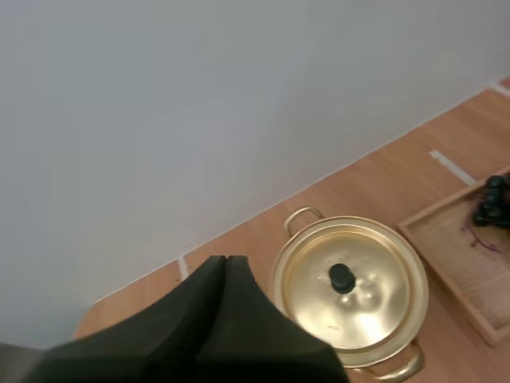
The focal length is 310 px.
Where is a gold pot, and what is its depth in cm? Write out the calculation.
Pixel: (351, 287)
Edges: (272, 274), (425, 312)
Size in the image = √((425 − 272)² + (312 − 274)²) = 158 px
Physical size ≈ 16.6 cm
Distance = focal length × physical size ÷ size in the image = 310 × 16.6 ÷ 158 = 32.6 cm
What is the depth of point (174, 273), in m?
0.53
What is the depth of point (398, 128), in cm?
51.8
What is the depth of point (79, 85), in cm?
30.2
